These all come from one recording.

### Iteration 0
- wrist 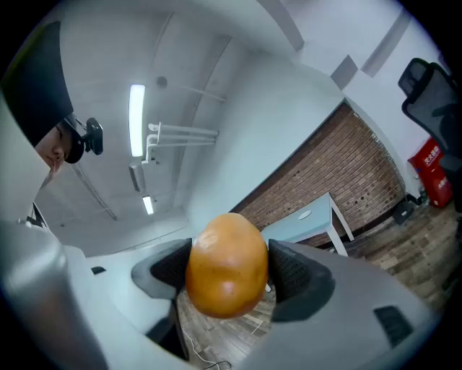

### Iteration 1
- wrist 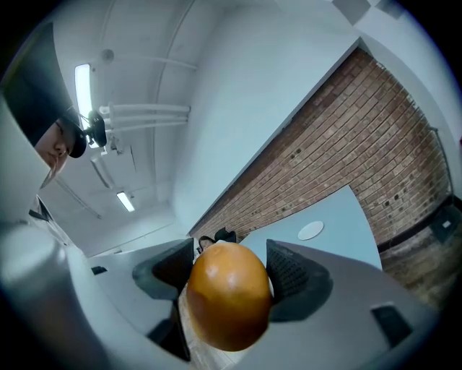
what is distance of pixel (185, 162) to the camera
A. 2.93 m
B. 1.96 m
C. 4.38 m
B.

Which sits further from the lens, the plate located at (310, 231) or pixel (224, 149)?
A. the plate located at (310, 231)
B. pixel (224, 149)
B.

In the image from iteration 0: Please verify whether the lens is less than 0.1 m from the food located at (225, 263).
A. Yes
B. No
A.

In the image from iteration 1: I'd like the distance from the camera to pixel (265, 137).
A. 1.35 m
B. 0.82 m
B.

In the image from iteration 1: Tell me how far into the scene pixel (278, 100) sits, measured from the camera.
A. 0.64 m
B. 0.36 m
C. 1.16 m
A.

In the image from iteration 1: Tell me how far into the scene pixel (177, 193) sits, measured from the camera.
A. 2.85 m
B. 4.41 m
A.

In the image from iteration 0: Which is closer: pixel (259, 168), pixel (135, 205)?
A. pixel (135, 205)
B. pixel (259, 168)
B.

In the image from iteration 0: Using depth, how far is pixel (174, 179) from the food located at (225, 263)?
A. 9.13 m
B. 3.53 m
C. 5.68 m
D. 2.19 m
B.

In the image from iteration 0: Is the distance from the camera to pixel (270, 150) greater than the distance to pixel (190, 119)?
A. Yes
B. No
B.

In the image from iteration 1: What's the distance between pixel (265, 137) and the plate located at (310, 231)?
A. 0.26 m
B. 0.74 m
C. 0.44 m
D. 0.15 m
B.

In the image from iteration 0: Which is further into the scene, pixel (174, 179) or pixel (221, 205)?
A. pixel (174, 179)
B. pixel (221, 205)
A.

